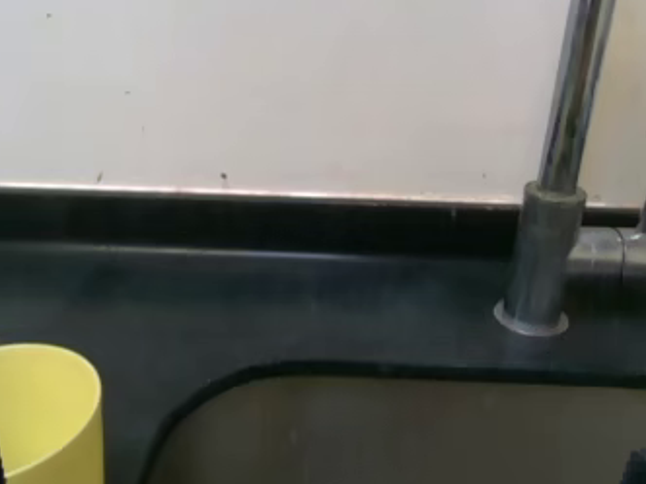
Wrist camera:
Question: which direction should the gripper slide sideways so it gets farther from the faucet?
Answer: Left

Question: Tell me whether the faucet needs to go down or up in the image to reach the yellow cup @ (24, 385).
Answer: Down

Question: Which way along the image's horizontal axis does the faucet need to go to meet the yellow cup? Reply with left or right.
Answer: Left

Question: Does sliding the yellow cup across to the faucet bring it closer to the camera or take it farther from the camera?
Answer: Farther

